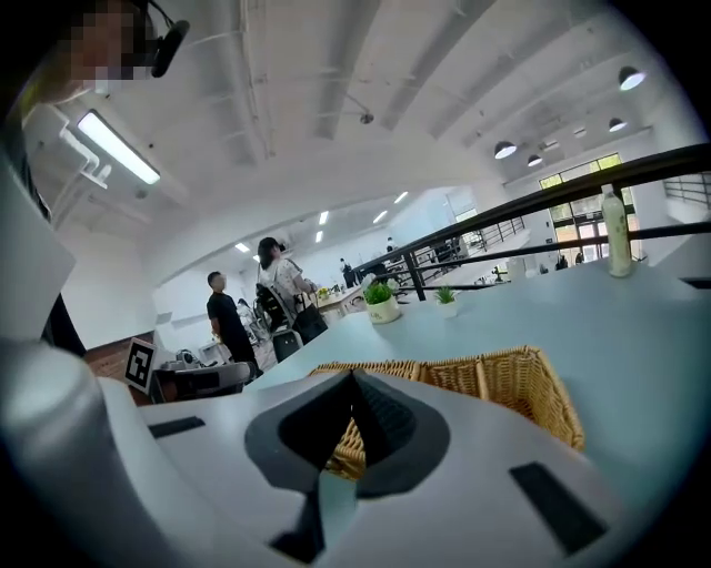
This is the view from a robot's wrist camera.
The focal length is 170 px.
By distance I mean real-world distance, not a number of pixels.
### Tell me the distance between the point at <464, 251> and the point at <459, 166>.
approximately 2.43m

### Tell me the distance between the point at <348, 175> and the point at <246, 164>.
approximately 1.75m

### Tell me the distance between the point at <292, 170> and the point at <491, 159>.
approximately 5.96m

